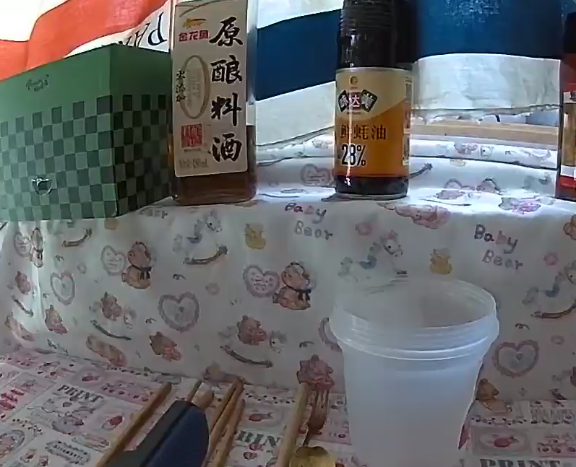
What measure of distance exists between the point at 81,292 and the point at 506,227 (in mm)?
357

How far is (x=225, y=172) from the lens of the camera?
0.342 meters

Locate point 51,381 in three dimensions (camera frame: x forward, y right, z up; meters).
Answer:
(0.362, -0.232, -0.129)

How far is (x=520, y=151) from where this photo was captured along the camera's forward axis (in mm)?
373

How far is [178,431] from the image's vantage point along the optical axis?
0.089m

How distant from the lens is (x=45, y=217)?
0.353 metres

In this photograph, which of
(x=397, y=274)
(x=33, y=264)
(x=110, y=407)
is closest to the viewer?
(x=397, y=274)

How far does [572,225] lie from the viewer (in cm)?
25.7

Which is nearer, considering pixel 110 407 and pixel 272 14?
pixel 110 407

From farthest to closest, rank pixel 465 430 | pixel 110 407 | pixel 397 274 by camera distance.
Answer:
pixel 110 407 > pixel 397 274 > pixel 465 430

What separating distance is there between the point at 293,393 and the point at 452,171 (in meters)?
0.237

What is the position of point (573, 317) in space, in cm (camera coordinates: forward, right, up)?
(26.6, 20.3, -5.9)

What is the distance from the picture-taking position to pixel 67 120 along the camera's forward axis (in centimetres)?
32.1

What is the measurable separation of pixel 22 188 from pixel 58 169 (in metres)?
0.057

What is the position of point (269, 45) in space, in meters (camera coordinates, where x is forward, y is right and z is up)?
(0.363, -0.023, 0.162)

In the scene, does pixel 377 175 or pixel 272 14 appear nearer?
pixel 377 175

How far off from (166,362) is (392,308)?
0.210 meters

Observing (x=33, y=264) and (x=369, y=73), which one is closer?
(x=369, y=73)

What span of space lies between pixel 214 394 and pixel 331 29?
319 millimetres

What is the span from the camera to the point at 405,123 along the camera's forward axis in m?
0.320

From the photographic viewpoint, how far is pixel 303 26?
0.356 m

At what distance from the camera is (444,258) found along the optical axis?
0.944 ft

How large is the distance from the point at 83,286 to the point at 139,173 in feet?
0.381
